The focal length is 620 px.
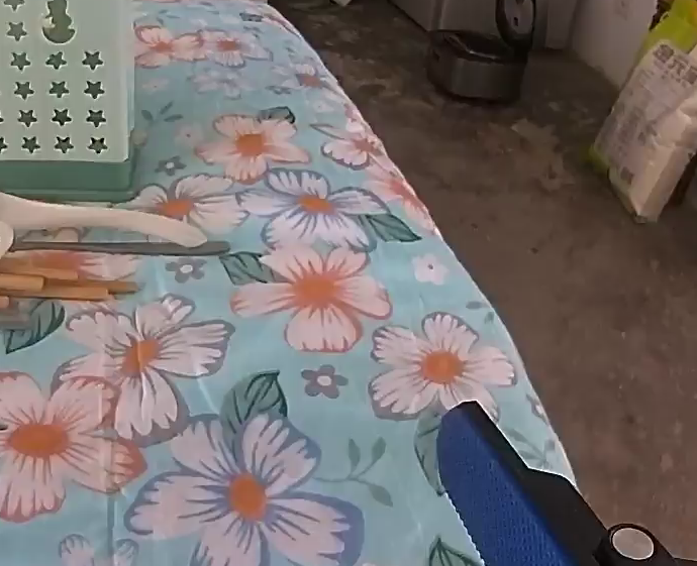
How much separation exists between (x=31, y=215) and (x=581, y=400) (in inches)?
34.40

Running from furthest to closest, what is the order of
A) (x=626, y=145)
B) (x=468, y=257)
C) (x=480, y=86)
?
(x=480, y=86), (x=626, y=145), (x=468, y=257)

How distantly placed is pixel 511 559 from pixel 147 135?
1.081 ft

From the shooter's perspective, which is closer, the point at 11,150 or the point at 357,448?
the point at 357,448

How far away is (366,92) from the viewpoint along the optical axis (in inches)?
63.99

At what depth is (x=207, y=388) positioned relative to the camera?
22.6cm

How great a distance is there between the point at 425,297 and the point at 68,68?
0.657 feet

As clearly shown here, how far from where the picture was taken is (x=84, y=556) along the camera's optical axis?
0.164 meters

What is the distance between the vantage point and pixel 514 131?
5.264ft

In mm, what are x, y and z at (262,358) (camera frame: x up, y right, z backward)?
(-30, -34, -243)

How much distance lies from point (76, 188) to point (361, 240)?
15.3 centimetres

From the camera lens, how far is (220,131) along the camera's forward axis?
0.358 metres

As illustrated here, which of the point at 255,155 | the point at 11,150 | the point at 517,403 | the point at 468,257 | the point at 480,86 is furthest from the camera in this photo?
the point at 480,86

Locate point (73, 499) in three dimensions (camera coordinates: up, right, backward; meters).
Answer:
(-0.072, -0.085, -0.177)

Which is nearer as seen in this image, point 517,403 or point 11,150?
point 517,403

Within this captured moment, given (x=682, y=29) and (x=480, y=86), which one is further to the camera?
(x=480, y=86)

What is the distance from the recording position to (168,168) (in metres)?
0.333

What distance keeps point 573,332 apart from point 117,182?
0.916 metres

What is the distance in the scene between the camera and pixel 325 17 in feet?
6.712

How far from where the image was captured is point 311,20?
6.600 feet

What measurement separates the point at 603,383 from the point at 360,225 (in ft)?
2.652

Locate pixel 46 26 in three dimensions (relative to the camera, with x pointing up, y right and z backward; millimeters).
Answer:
(119, -134, -243)

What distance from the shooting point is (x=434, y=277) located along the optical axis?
11.66 inches
